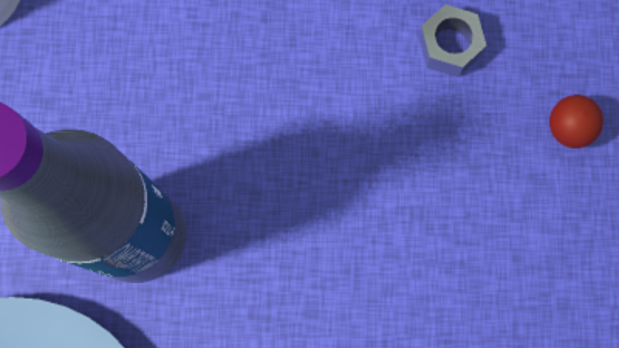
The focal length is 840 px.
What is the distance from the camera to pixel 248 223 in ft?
1.774

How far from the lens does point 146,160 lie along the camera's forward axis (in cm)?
55.2

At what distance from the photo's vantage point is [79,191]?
371 mm

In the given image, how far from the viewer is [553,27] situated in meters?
0.562

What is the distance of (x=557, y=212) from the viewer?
0.534m

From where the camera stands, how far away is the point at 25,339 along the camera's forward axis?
0.520 metres

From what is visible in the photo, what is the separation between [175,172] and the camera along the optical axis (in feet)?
1.803

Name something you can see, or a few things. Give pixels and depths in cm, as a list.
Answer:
- bottle (65, 192): 36.4 cm
- ball (576, 121): 51.2 cm

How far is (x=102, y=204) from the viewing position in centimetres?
38.7
